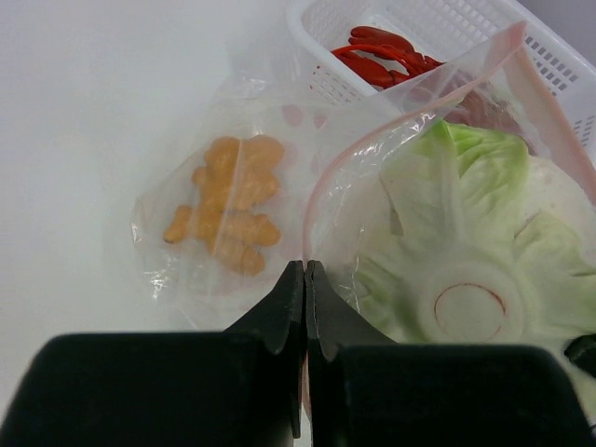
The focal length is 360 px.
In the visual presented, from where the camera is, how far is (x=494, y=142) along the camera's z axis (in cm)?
13.3

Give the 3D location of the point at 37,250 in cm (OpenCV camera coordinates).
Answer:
(-22.1, 2.2, 30.1)

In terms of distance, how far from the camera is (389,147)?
0.512ft

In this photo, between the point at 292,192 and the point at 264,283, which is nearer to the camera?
the point at 264,283

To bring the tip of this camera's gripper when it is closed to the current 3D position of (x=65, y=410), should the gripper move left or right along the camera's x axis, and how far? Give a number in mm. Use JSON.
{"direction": "left", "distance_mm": 21}

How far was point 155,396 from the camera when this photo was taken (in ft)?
0.101

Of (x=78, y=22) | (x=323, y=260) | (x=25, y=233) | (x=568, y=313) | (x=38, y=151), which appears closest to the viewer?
(x=568, y=313)

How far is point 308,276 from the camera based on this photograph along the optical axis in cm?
12.7

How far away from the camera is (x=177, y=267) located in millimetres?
326

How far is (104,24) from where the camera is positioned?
0.384 m

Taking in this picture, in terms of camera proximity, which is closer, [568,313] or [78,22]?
[568,313]

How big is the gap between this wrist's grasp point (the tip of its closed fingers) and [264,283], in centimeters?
18.5

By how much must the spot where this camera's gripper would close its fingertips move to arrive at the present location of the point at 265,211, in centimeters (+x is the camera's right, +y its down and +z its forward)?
(-3.6, -3.1, 19.5)

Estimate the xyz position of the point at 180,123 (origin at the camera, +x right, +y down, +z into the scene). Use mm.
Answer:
(-126, -104, 372)

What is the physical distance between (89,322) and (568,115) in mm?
579

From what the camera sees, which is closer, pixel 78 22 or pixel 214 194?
pixel 214 194

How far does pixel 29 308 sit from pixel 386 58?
1.461ft

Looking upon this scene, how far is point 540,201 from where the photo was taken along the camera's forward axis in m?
0.121

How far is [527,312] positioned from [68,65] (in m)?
0.433

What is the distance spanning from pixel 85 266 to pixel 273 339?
294mm

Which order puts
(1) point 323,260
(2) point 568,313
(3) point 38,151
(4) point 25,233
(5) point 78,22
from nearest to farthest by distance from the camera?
1. (2) point 568,313
2. (1) point 323,260
3. (4) point 25,233
4. (3) point 38,151
5. (5) point 78,22

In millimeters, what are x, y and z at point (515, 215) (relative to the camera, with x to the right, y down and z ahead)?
(70, -3, 118)

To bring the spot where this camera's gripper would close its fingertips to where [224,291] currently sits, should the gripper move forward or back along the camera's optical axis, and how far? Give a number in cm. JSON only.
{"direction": "forward", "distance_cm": 17.7}

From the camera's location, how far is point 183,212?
1.091 feet

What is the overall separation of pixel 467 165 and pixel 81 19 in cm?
43.1

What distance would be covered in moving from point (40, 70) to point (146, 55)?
10.0 cm

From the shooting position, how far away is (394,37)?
0.446 meters
